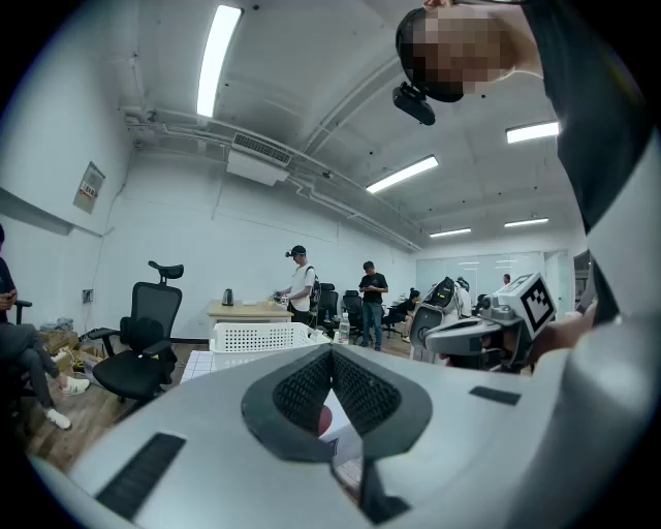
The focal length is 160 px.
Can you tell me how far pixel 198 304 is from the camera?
1993 mm

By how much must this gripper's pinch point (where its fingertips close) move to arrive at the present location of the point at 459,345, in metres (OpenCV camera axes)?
(0.152, 0.045, 0.037)

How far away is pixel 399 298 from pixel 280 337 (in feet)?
17.57

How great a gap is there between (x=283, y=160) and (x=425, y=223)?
500.6cm

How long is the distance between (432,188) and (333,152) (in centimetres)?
253.6

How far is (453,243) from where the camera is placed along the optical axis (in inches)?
178.11

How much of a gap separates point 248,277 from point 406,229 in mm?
5023

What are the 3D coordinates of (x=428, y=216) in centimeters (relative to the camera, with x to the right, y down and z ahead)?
(313.9, -157.9, 434.7)

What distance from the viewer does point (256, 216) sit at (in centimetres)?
258.8

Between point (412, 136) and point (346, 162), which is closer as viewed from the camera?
point (412, 136)

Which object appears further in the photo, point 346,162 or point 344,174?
point 344,174

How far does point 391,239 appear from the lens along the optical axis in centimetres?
458.9

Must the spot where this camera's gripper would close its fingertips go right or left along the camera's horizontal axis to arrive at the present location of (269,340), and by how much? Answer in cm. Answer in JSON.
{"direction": "left", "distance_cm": 25.6}

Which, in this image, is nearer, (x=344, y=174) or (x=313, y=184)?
(x=313, y=184)

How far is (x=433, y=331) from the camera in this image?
19.4 cm

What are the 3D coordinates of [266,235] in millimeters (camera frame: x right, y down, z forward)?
(-1130, -565, 2697)

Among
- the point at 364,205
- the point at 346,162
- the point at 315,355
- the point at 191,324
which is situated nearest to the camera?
the point at 315,355

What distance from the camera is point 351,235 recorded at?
3923 mm

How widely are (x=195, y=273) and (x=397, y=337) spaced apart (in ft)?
14.59

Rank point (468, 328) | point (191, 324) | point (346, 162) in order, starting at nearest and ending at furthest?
point (468, 328) < point (191, 324) < point (346, 162)

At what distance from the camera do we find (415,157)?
7.843 ft

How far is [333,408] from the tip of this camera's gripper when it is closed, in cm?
50.9

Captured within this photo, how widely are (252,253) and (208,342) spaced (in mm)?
1681

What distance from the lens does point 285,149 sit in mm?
2096

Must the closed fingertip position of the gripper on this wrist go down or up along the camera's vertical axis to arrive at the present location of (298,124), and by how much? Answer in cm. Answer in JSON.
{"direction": "up", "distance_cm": 217.1}

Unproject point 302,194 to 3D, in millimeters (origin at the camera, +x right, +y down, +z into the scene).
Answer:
(-492, -1301, 2670)

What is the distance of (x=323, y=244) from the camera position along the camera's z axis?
3.41 m
